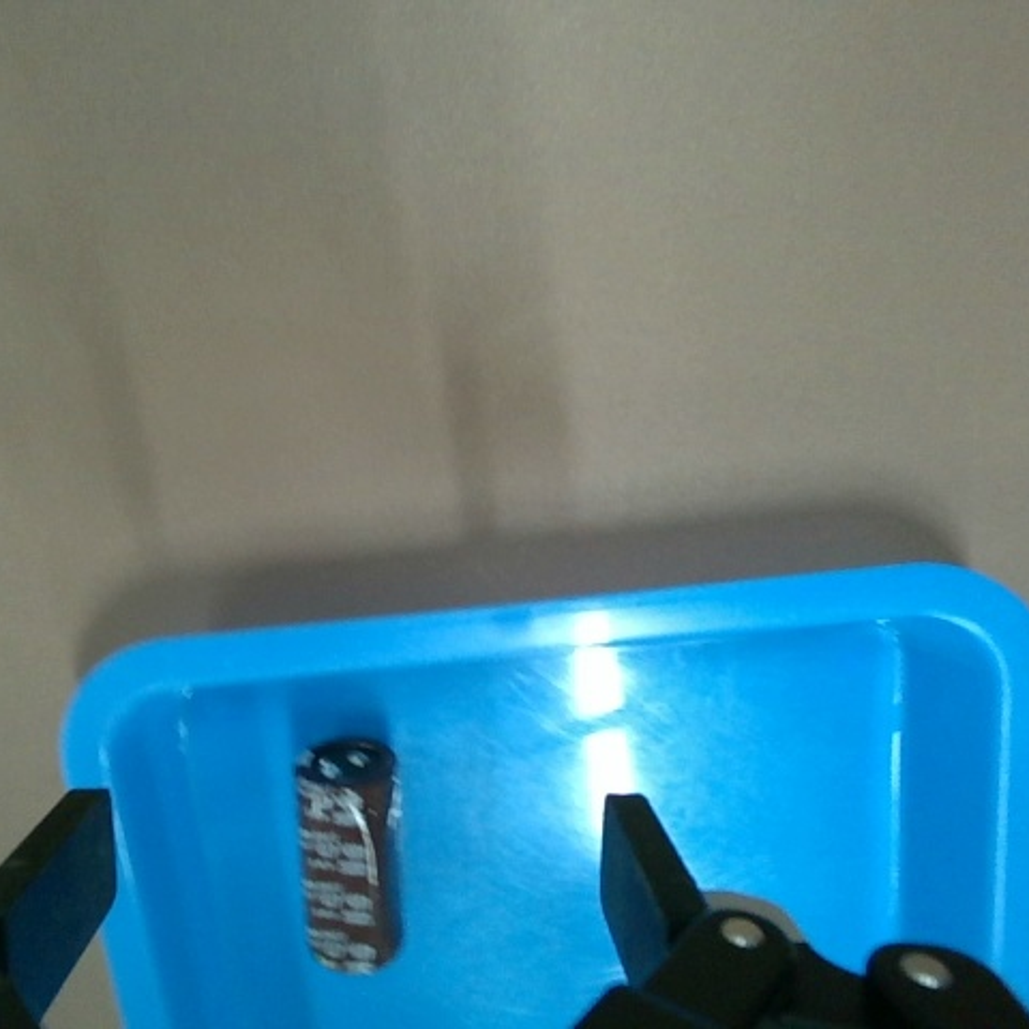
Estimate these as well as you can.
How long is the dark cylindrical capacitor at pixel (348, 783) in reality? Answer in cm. approximately 6.7 cm
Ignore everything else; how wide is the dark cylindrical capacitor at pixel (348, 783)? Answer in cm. approximately 2.6 cm
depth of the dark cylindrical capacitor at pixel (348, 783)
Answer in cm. approximately 22.9 cm
